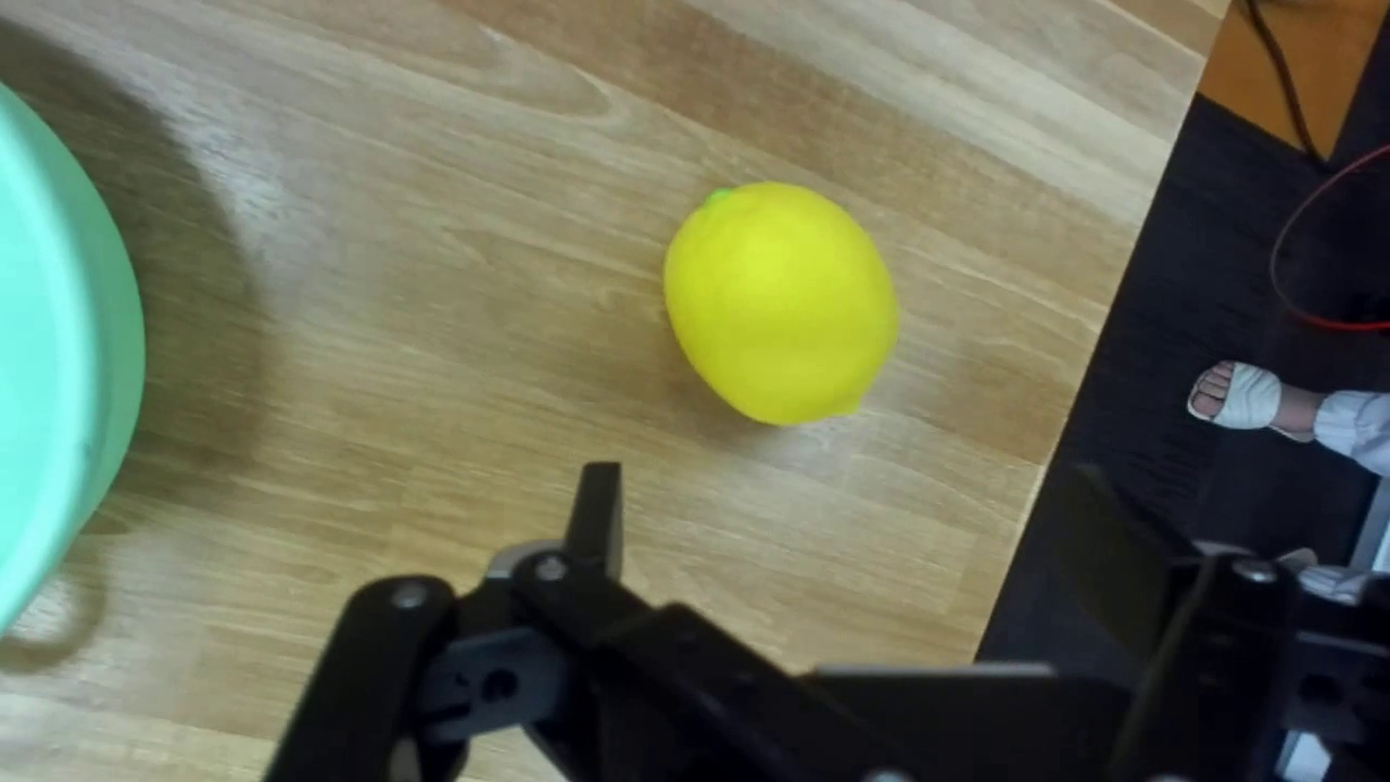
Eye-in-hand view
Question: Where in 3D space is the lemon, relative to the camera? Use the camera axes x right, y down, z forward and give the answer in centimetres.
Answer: (1.8, -1.9, 16.9)

